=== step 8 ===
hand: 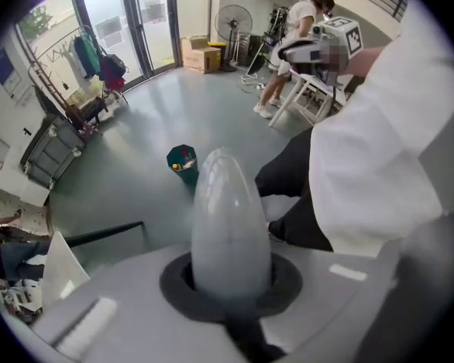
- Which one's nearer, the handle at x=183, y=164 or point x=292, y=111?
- the handle at x=183, y=164
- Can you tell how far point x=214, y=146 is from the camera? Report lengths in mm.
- 1185 millimetres
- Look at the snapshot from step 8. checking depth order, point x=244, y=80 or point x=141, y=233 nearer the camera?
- point x=141, y=233
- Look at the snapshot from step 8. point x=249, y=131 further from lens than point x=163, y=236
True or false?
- true
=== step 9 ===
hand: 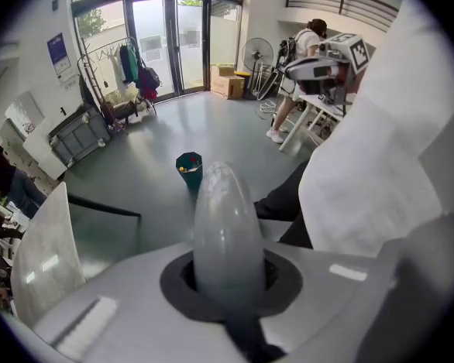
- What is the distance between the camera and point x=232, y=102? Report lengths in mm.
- 2260 millimetres
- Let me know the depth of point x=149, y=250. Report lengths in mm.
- 752 millimetres
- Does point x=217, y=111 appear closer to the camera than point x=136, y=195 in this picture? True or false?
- false
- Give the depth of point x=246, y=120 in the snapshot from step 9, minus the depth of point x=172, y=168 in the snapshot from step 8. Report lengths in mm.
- 1047 millimetres
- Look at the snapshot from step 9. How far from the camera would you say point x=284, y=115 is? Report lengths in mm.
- 1308 millimetres
